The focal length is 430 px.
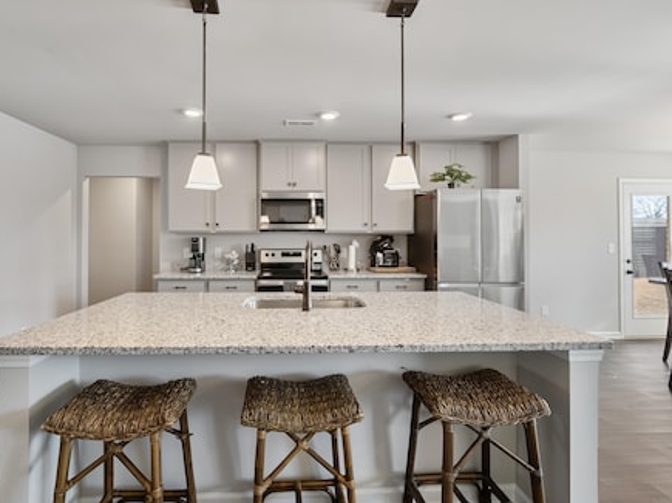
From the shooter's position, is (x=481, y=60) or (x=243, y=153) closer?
(x=481, y=60)

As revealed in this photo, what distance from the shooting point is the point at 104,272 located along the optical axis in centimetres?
588

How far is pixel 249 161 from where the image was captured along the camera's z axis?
4.59 m

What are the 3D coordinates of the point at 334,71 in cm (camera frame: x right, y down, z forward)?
(-2, -114, 267)

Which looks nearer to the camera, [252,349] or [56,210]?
[252,349]

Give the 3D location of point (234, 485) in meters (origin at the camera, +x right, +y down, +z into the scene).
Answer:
(-0.48, 1.07, 2.00)

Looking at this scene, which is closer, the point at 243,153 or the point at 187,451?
the point at 187,451

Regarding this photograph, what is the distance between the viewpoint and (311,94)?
3.10 m

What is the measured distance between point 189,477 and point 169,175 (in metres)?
3.40

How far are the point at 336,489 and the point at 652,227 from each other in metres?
5.49

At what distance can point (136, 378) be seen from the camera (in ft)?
6.25

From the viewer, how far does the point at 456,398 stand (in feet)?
5.51

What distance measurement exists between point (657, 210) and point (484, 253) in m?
2.85

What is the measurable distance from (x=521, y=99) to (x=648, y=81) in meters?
0.76

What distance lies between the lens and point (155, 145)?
15.4 feet

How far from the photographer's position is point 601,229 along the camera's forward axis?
213 inches

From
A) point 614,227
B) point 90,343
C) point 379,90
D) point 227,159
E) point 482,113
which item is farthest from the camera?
point 614,227

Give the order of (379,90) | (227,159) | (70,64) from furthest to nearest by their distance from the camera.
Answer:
(227,159) → (379,90) → (70,64)

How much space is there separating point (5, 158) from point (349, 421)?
3740 millimetres

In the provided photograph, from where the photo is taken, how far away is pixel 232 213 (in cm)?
459

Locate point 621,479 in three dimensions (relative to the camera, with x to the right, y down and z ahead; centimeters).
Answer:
(147, 118, 244)

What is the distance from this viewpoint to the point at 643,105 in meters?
3.56

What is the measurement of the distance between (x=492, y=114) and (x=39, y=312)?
456 cm
